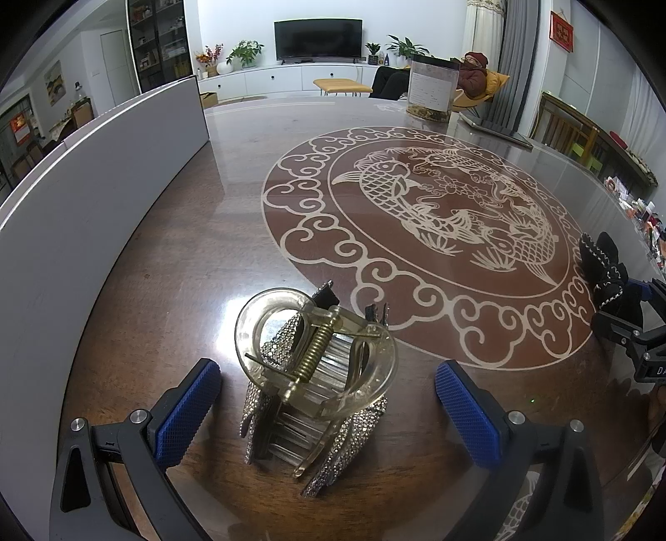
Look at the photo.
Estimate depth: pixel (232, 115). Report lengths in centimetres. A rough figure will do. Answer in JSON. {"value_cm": 36}
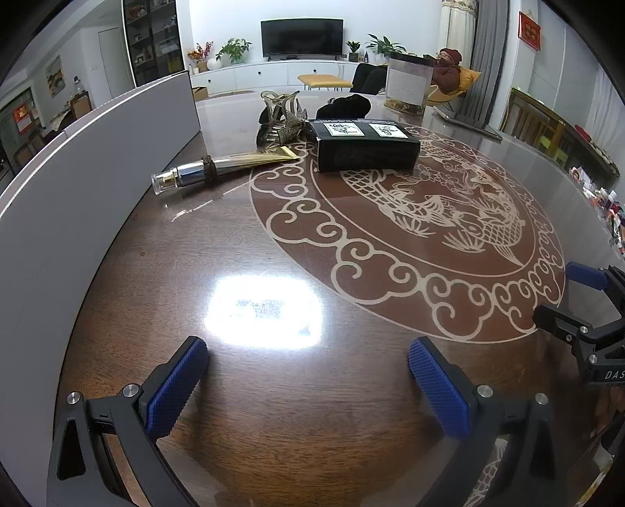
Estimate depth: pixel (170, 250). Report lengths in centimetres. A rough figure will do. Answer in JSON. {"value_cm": 15}
